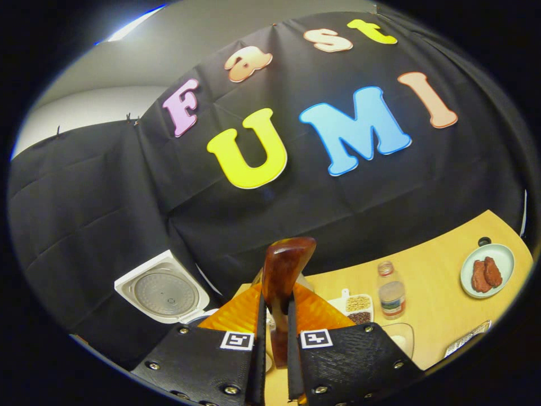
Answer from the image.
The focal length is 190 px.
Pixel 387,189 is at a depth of 554 millimetres.
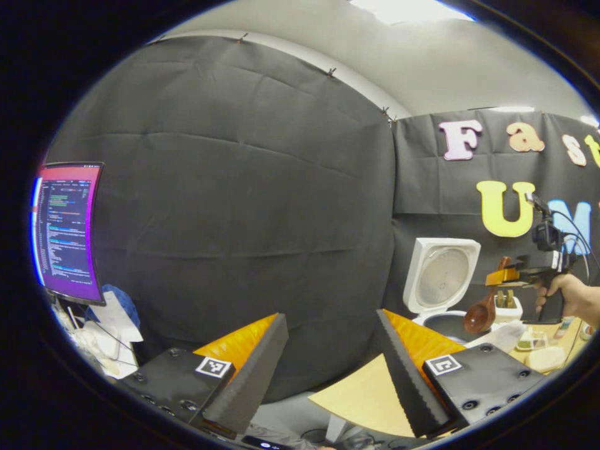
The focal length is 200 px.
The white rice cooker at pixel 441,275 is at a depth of 488 millimetres.
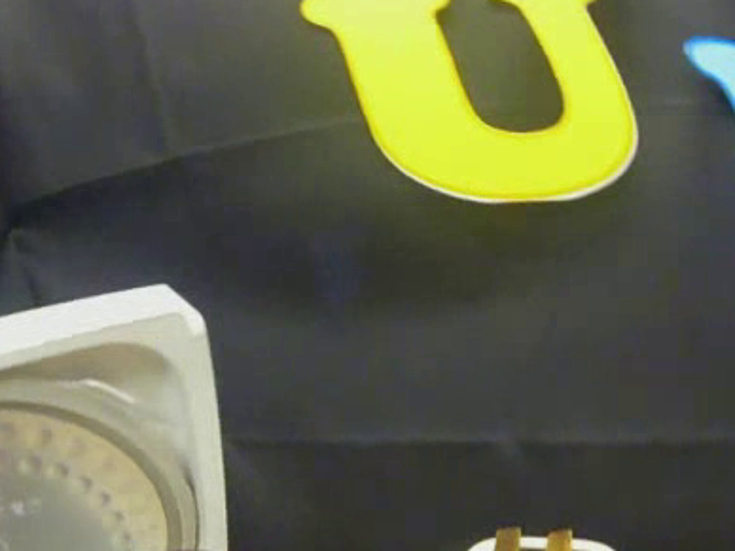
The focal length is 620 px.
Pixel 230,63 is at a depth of 662 millimetres.
